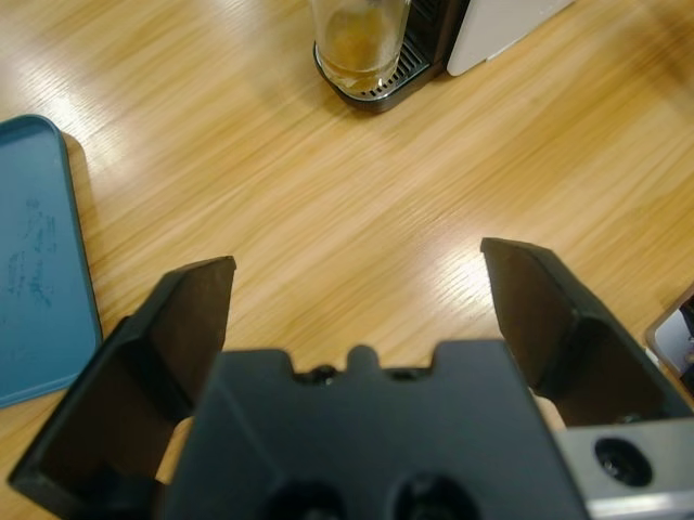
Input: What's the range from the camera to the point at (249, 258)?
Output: ~26.7 centimetres.
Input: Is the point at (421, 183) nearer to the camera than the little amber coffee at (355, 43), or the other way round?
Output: The little amber coffee at (355, 43).
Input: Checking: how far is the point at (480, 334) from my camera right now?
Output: ~26.1 centimetres.
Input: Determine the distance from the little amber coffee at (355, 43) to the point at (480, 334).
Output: ~23.3 centimetres.
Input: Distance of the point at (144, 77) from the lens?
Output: ~28.8 centimetres.
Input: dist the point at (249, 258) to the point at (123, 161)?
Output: ~14.1 centimetres.
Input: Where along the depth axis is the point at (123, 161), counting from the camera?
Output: ~27.6 centimetres.
